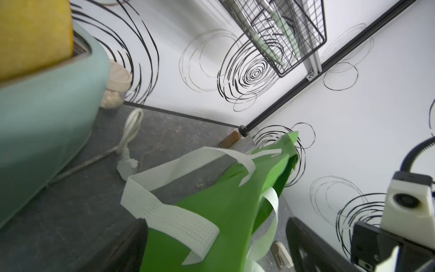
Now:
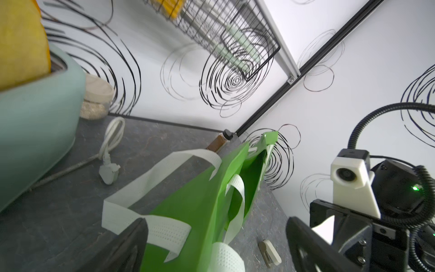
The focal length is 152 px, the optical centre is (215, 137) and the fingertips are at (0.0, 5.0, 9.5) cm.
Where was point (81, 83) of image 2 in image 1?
[105, 70]
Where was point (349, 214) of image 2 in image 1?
[406, 244]
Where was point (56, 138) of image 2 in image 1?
[75, 128]
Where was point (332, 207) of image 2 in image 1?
[380, 232]
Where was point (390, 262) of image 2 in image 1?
out of view
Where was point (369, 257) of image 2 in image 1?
out of view
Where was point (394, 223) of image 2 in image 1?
out of view
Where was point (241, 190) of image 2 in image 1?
[276, 205]
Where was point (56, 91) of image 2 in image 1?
[79, 78]
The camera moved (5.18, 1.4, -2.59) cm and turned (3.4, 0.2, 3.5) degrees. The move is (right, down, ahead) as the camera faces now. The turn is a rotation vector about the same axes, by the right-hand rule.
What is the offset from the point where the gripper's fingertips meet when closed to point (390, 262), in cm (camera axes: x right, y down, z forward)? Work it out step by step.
Match in image 1: out of view, so can't triangulate
Depth ≈ 17.9 cm
Right of the camera ≈ 20.7 cm
Down from the camera ≈ 13.8 cm
Offset = (right, down, depth) - fingertips = (20.7, 13.8, 17.9) - (0.0, 5.0, 9.5) = (20.7, 8.8, 8.4) cm
Between the fingers? no
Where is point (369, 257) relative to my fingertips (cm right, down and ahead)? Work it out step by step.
Match in image 1: out of view, so can't triangulate
Depth ≈ 18.9 cm
Right of the camera ≈ 19.3 cm
Down from the camera ≈ 14.0 cm
Offset = (right, down, depth) - fingertips = (19.3, 14.0, 18.9) - (0.0, 5.0, 9.5) = (19.3, 9.0, 9.4) cm
Between the fingers? no
